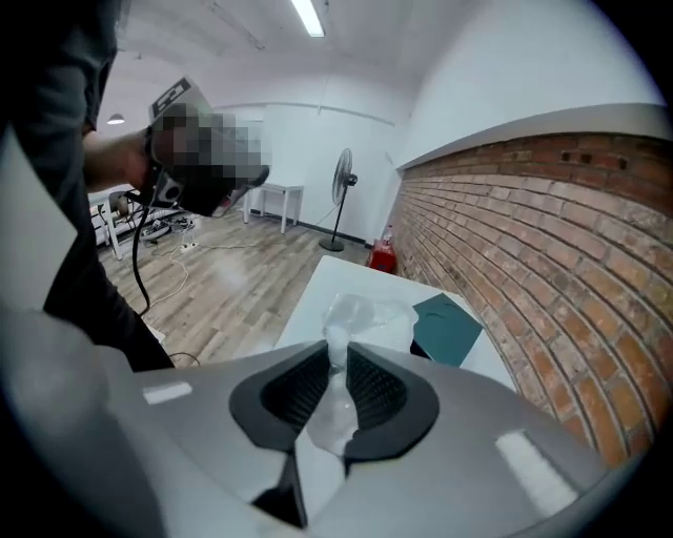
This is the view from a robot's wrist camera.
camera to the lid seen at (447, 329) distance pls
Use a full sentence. From the viewpoint of this photo, the lid seen at (447, 329) is 28 centimetres away.
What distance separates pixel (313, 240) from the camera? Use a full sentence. The distance between the camera and pixel (313, 240) comes out to 253 centimetres.
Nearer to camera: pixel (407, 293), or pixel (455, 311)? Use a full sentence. Looking at pixel (407, 293) and pixel (455, 311), the camera sits closer to pixel (455, 311).
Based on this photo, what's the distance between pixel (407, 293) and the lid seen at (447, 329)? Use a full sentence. The distance from pixel (407, 293) to the lid seen at (447, 329) is 22 centimetres.
